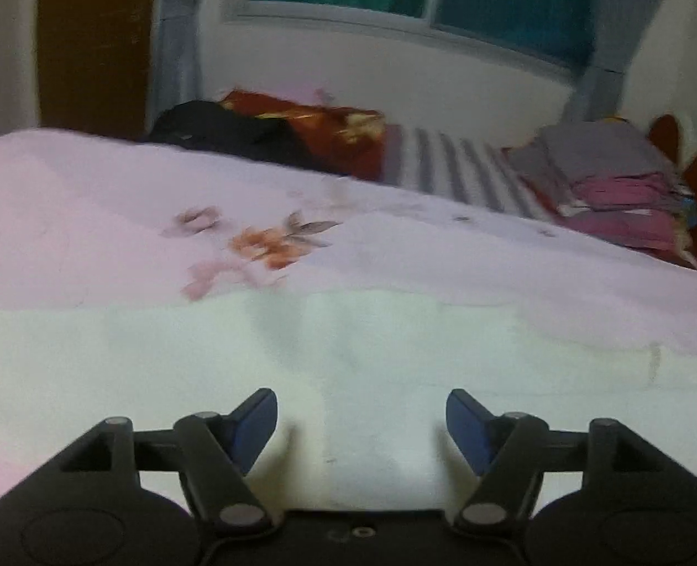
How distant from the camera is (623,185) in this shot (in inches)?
43.96

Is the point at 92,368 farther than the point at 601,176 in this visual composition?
No

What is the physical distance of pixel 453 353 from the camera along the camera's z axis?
241mm

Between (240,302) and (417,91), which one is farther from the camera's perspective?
(417,91)

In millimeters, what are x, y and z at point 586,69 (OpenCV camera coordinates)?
(1033, -967, 1416)

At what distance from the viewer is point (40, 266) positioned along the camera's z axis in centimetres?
23.5

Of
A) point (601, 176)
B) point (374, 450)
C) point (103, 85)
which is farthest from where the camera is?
point (103, 85)

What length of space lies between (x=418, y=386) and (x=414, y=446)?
0.039 metres

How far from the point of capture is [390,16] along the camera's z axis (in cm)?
144.6

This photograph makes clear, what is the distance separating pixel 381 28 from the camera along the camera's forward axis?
1.479m

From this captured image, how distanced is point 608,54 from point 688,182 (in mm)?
631

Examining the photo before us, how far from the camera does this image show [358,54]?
5.070 ft

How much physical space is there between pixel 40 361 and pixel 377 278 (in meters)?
0.227

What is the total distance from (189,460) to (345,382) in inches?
5.50

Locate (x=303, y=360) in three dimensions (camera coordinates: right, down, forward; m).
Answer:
(-0.025, 0.042, 0.222)

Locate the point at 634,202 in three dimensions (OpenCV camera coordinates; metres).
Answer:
(0.923, -0.274, 1.081)

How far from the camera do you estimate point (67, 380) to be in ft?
0.588

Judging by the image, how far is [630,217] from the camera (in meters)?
1.084

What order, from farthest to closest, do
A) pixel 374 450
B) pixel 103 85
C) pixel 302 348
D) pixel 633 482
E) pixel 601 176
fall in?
pixel 103 85 → pixel 601 176 → pixel 302 348 → pixel 374 450 → pixel 633 482

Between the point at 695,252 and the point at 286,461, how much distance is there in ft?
5.119

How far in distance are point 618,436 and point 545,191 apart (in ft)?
4.575

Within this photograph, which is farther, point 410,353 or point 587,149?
point 587,149

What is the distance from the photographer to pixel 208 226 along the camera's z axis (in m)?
0.303
